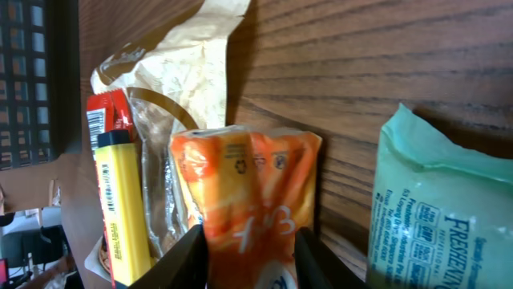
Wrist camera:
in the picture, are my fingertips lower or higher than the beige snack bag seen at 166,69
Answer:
The fingertips are lower in the picture.
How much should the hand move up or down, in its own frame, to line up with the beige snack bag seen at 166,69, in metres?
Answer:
The up/down move of the end effector in its own frame that lines it up with the beige snack bag seen at 166,69 is 0.051 m up.
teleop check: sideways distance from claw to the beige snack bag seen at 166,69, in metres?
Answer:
0.043 m to the left, more or less.
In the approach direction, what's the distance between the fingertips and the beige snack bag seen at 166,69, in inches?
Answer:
Approx. 2.3 in.
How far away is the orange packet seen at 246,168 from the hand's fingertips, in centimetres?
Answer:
Around 2.9 cm to the orange packet seen at 246,168.
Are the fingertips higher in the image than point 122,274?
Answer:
Yes.
